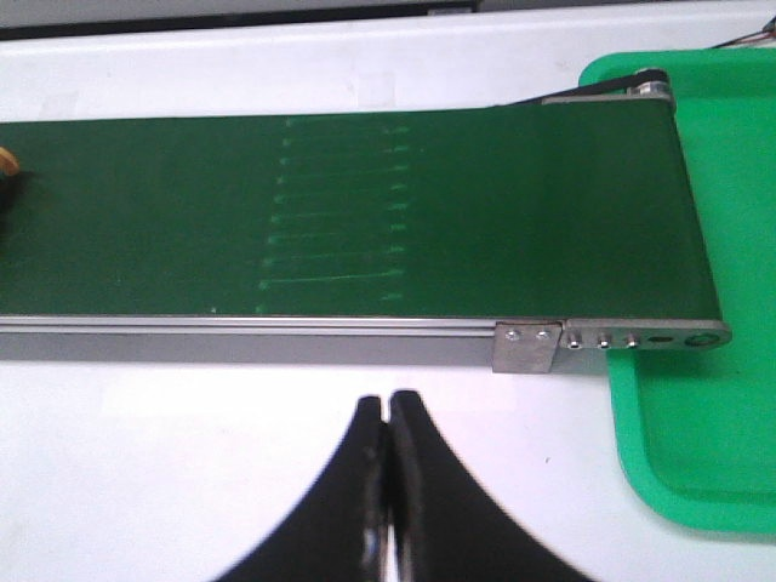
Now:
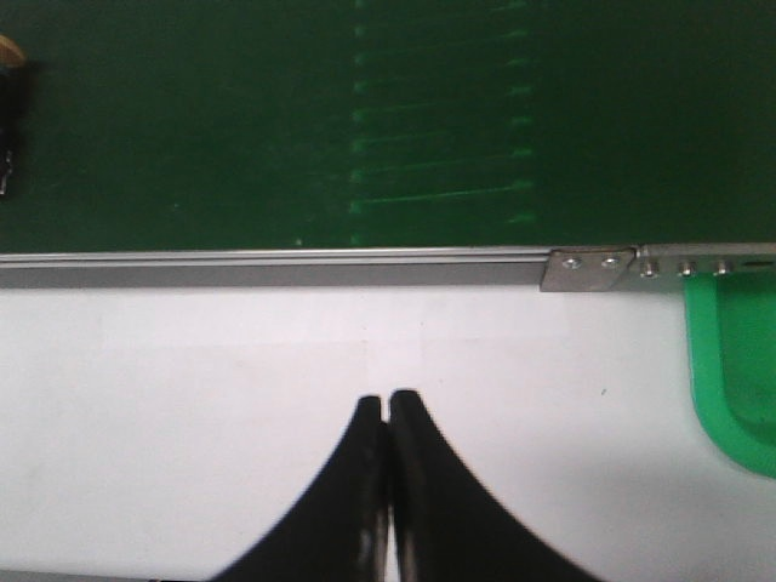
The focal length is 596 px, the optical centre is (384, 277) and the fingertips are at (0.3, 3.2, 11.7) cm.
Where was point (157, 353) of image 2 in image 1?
[149, 420]
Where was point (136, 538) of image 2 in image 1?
out of view
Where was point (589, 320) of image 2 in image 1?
[532, 397]
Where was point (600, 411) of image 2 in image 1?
[545, 477]
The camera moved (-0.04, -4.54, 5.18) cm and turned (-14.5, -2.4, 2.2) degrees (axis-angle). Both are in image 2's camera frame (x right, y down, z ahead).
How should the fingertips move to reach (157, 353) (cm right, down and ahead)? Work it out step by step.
Match in image 1: (149, 420)
Lens distortion: small
With the camera's turn undone = (149, 420) rotated by (14.5, 2.4, -2.2) degrees = (186, 274)
Parallax in y = 274 - 353 = -79 px
Pixels from centre = 274 - 277 = -3 px
Depth = (focal length * move down - pixels from centre * move ahead) / parallax = (596 * (-4.54) - (-3) * 5.18) / (-79) = (-2705.84 - (-15.54)) / (-79) = -2690.3 / (-79) = 34.1 cm
Right of the camera = (x - centre x) * depth / focal length = (157 - 384) * 34.1 / 596 = -13.0 cm
Down from the camera = (y - centre y) * depth / focal length = (353 - 277) * 34.1 / 596 = 4.3 cm
From the fingertips = (right, down, depth) - fingertips = (-13.0, 4.3, 34.1) - (0.3, 3.2, 11.7) = (-13.3, 1.1, 22.4) cm
Is that point where the fingertips would close? no
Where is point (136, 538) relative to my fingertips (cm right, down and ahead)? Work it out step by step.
Match in image 1: out of view, so can't triangulate
Estimated depth: about 31.3 cm
Right of the camera: about -12.9 cm
Down from the camera: about 13.6 cm
From the fingertips = (right, down, depth) - fingertips = (-12.9, 13.6, 31.3) - (0.3, 3.2, 11.7) = (-13.2, 10.4, 19.6) cm
Is that point where the fingertips would close? no
